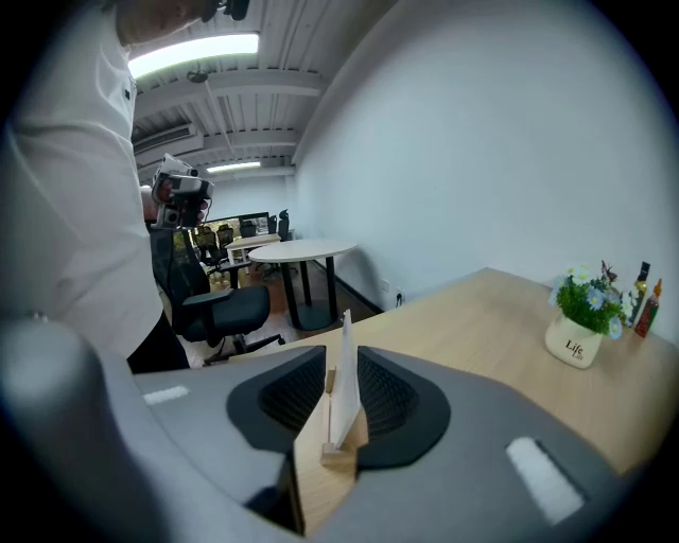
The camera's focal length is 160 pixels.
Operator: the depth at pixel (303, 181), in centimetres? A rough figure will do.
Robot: 340
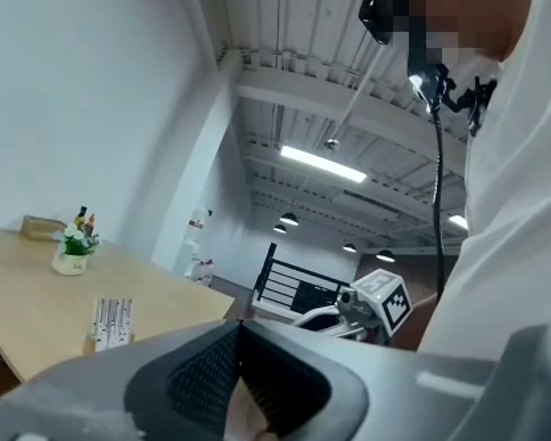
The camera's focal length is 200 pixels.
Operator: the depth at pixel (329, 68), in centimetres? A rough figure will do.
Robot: 177
